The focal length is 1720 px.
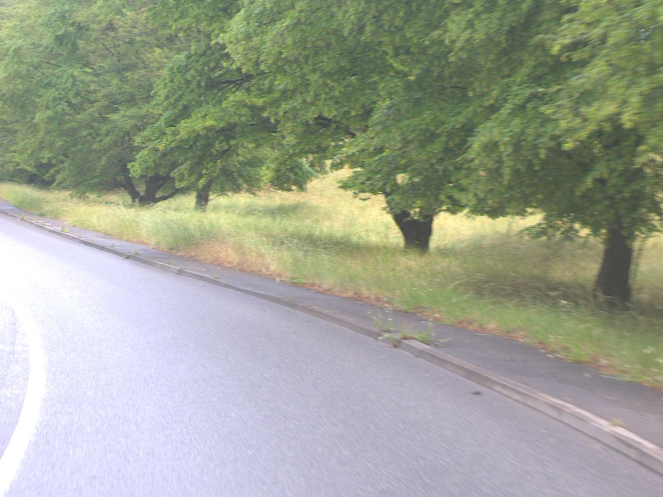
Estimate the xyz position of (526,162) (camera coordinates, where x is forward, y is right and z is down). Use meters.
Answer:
(21.77, 2.47, -1.08)

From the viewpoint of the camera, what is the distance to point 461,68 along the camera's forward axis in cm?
2517

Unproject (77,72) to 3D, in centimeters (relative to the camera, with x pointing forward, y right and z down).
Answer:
(6848, -1016, -699)

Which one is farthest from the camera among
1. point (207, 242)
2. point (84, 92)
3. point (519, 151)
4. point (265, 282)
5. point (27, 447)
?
point (84, 92)

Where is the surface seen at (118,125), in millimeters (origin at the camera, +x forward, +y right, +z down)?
(66875, -8315, -4762)

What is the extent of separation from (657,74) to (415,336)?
5.25 m

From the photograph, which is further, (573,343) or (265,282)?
(265,282)

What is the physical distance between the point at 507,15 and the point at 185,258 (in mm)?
14229

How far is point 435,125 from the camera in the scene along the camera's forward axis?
967 inches

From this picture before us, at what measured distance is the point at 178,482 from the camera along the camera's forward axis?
9676 millimetres

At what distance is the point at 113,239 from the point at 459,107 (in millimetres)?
22339

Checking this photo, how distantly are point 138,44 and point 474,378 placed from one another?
52640 mm

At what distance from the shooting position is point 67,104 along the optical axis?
6795cm

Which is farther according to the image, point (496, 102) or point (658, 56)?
point (496, 102)

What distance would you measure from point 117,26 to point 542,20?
46068 mm

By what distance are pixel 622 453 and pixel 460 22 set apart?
46.3 ft

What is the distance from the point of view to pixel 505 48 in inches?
893

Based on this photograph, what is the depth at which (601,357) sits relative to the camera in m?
16.4

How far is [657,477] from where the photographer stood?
10.1 meters

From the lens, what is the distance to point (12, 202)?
75669mm

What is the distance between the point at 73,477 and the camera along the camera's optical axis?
32.1ft

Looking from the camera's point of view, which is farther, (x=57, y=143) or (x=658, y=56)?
(x=57, y=143)

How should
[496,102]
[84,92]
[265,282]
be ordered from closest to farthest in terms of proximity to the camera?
[496,102] → [265,282] → [84,92]
